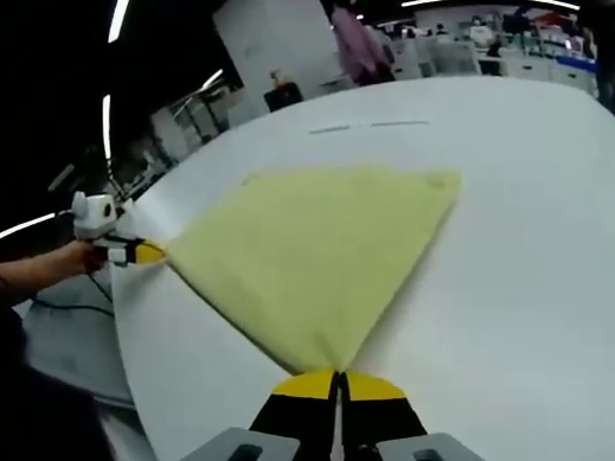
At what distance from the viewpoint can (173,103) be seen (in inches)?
163.58

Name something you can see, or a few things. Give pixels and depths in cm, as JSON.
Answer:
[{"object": "garment", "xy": [312, 253], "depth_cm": 20.4}]

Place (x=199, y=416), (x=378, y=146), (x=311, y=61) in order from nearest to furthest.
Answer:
(x=199, y=416), (x=378, y=146), (x=311, y=61)

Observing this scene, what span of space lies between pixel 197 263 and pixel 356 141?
0.32 metres

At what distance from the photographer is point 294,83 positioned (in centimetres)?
263.8

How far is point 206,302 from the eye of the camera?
9.13 inches

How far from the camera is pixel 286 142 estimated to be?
60.8cm

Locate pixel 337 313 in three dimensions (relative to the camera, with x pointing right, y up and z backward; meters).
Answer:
(0.018, -0.051, -0.147)

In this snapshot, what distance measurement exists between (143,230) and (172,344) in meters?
0.57

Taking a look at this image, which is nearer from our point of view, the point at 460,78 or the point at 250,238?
the point at 250,238

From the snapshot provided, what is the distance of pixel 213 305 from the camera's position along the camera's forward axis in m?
0.22

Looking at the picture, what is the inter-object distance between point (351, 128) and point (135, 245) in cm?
46.0

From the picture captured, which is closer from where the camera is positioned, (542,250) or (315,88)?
(542,250)

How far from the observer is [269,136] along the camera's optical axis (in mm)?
780

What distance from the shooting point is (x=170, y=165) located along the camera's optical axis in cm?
469.8

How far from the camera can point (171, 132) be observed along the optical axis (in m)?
4.48

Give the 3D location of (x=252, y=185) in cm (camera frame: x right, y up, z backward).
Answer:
(-9.3, 7.7, -41.9)

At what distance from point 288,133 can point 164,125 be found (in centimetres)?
508.2
